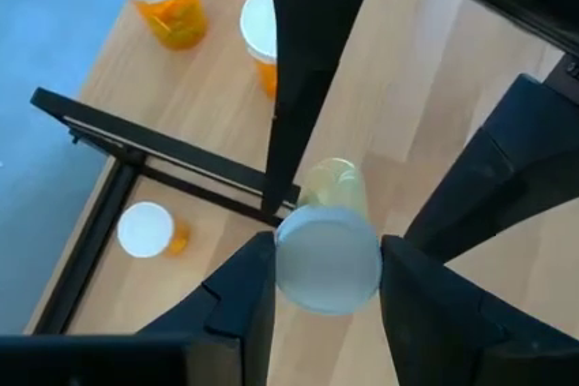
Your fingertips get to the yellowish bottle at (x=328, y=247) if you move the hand zero centimetres to the left, one centimetre up and one centimetre back.
